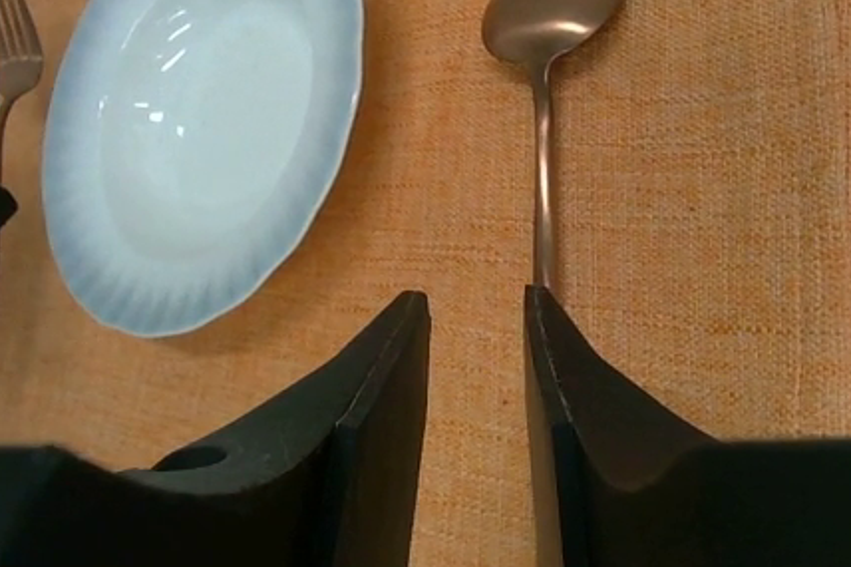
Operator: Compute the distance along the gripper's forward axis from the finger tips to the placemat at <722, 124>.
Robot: 7.9 cm
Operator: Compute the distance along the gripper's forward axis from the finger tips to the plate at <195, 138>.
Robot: 15.6 cm
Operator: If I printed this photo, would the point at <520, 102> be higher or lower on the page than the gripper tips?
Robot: higher
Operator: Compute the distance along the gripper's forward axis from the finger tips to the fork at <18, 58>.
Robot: 24.5 cm
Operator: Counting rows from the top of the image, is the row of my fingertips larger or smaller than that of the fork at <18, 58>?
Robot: larger
